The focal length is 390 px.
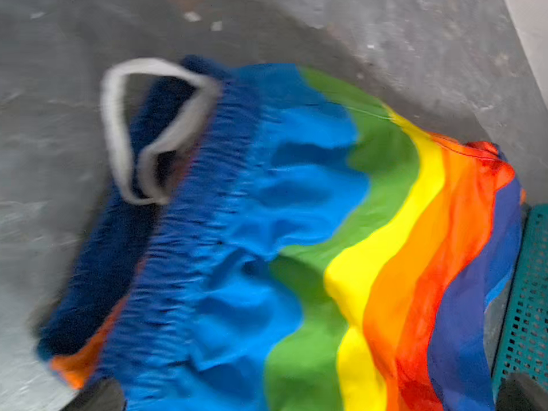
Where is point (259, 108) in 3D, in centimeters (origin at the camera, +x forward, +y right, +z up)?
(15.6, -0.5, 3.7)

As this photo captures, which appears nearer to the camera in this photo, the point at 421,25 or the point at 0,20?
the point at 0,20

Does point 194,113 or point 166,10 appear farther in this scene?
point 166,10

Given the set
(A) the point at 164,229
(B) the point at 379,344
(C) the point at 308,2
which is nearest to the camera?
(A) the point at 164,229

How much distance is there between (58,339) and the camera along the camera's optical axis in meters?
0.186

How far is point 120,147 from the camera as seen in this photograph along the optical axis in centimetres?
19.1

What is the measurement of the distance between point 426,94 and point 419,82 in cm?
1.6

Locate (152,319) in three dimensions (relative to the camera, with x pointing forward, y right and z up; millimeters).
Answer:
(149, -43, -39)

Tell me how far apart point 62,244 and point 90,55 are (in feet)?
0.261

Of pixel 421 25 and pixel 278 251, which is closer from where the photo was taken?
pixel 278 251

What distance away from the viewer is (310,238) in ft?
0.614

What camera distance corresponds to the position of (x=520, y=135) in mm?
508

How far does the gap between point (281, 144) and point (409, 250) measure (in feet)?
0.628

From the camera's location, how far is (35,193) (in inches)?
6.87

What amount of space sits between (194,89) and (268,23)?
7.6 centimetres

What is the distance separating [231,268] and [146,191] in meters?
0.062

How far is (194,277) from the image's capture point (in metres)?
0.151

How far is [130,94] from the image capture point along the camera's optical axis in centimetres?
19.0

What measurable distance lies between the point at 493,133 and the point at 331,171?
37.0 cm

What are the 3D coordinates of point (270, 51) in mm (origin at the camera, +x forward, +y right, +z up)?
(233, -1, 89)

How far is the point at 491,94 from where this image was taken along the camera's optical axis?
43.1 centimetres

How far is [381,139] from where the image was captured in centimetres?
20.4

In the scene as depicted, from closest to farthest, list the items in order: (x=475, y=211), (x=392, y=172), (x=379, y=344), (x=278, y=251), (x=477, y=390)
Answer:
(x=278, y=251) < (x=392, y=172) < (x=379, y=344) < (x=475, y=211) < (x=477, y=390)
